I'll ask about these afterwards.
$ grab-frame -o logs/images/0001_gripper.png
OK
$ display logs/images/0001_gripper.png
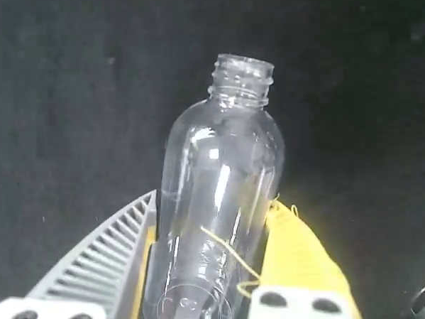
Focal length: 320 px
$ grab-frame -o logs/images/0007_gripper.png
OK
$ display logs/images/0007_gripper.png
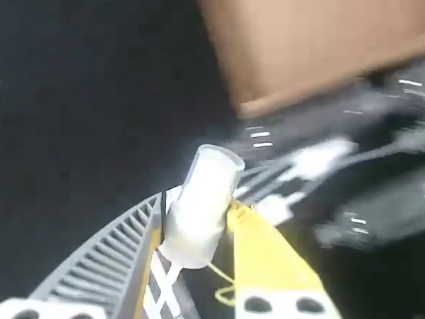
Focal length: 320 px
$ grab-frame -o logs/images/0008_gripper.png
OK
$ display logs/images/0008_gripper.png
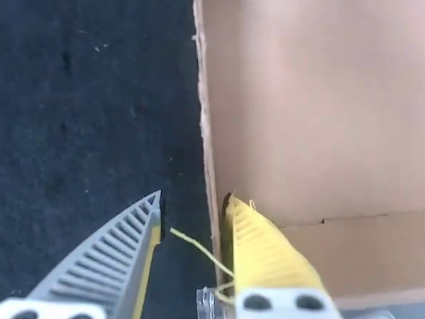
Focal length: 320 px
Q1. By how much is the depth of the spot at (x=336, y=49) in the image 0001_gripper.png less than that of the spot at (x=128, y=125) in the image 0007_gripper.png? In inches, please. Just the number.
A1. 6.7

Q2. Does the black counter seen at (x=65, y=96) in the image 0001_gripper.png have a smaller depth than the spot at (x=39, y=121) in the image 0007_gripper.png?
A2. yes

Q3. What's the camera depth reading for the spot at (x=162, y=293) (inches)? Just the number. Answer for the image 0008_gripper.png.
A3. 6.1

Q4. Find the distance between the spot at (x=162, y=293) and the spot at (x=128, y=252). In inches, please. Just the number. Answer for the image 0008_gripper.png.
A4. 2.7

